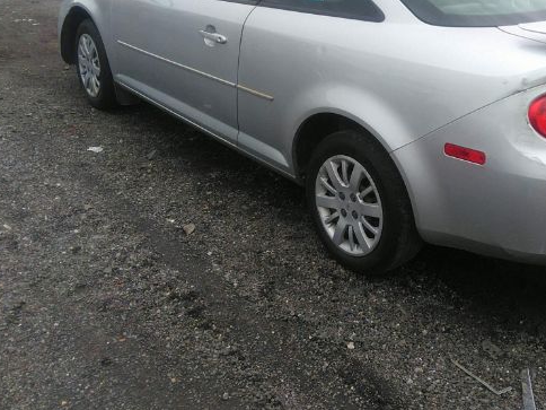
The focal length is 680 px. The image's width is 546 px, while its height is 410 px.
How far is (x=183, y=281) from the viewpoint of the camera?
3182mm

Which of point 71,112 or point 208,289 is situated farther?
point 71,112

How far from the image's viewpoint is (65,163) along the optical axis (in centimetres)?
447

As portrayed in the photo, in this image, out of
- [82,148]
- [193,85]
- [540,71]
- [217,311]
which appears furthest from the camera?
[82,148]

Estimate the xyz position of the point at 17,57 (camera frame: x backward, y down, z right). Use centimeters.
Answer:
(-683, -144, -245)

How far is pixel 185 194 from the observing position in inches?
159

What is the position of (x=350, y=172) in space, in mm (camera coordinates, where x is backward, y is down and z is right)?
(-3017, -146, 344)

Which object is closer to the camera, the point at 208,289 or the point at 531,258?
the point at 531,258

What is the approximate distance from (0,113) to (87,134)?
845 mm

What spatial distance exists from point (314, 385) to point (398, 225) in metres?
0.74

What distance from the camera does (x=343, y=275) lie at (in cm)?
321

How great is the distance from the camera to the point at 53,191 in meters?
4.08

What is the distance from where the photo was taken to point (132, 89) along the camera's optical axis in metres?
4.71

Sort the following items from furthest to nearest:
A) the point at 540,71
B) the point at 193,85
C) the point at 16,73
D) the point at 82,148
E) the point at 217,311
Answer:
the point at 16,73
the point at 82,148
the point at 193,85
the point at 217,311
the point at 540,71

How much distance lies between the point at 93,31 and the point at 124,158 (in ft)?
3.78

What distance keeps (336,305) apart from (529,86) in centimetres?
126

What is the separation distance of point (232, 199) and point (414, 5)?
166cm

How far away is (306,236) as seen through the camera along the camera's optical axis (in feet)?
11.7

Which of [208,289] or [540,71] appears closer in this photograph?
[540,71]

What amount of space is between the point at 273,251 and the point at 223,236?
0.30 metres

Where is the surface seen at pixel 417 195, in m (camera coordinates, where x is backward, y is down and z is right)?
(-2.68, -0.04, 0.58)

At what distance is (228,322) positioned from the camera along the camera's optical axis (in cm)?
289

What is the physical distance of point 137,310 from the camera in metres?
2.99
